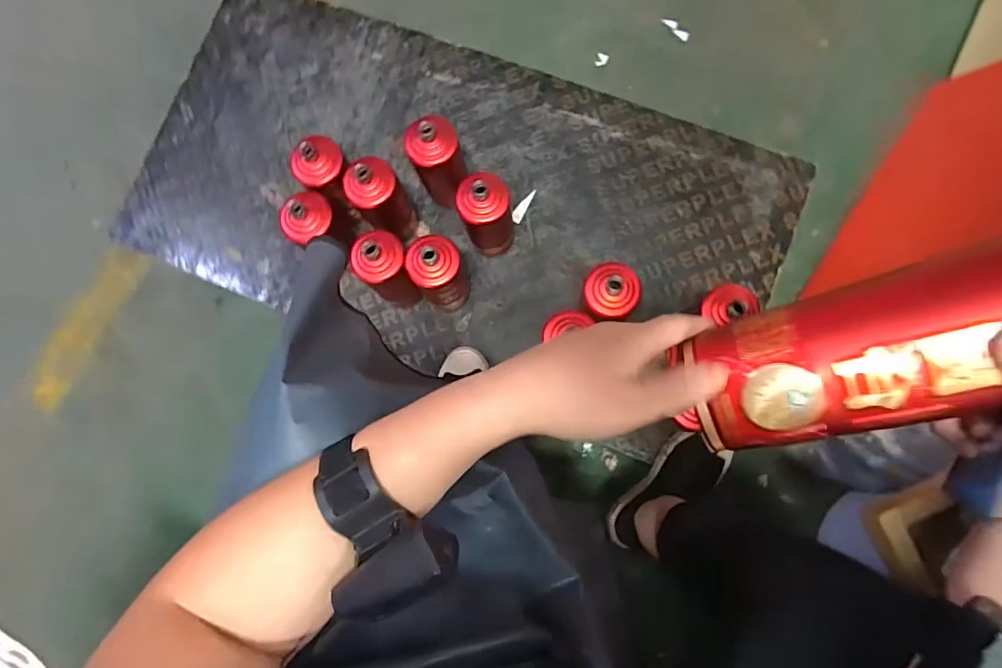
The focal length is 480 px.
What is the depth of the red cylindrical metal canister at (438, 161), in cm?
80.3
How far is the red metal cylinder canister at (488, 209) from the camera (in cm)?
79.3
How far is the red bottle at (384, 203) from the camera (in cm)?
80.0
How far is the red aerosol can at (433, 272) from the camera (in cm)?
78.9
